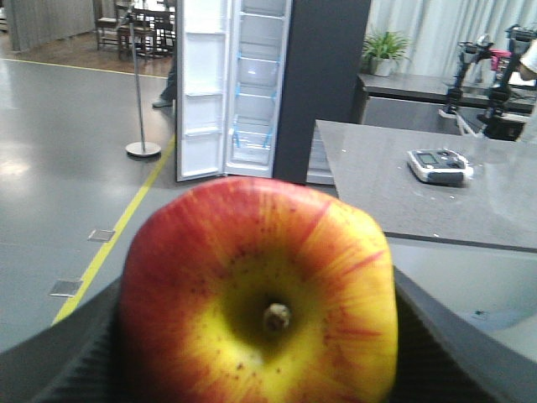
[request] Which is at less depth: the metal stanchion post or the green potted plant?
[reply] green potted plant
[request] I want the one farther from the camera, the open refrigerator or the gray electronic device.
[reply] open refrigerator
